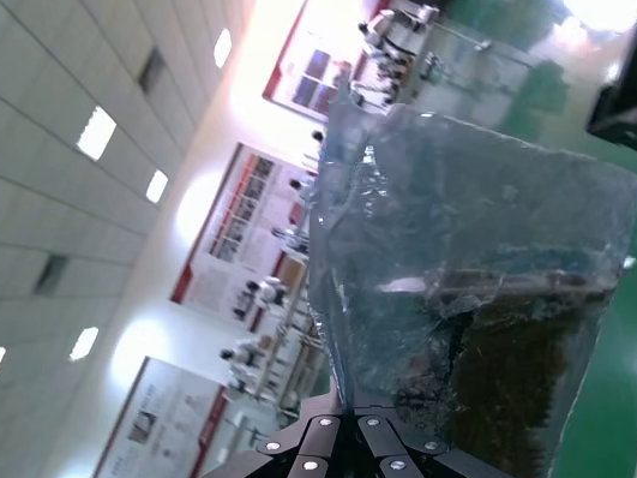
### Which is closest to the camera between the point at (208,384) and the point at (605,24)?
The point at (605,24)

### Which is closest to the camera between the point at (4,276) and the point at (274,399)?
The point at (4,276)

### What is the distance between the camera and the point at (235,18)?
26.2 ft

